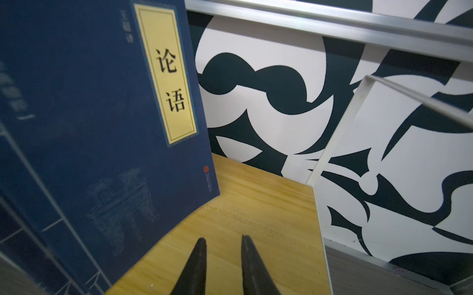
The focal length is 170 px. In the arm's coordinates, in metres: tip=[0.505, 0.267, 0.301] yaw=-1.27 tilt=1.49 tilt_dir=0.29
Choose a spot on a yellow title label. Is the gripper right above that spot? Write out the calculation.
Yellow title label: pixel (167, 77)
Going straight down, the gripper lands: below the image
Error right in the image: about -0.060 m
Error up in the image: about 0.091 m
Image right, in the arm's axes = (cos(yaw), sin(yaw)) = (cos(-1.27), sin(-1.27)) = (0.296, -0.955)
Image up, in the arm's axes = (-sin(yaw), cos(yaw)) = (0.955, 0.296)
Move = error right * image right + error up * image up = -0.060 * (0.296, -0.955) + 0.091 * (0.955, 0.296) = (0.069, 0.084) m
New position = tip + move = (0.505, 0.267) + (0.069, 0.084) = (0.574, 0.351) m
Length of the move = sqrt(0.069^2 + 0.084^2) = 0.109 m
Lined up (within 0.02 m)? 0.109 >= 0.02, so no
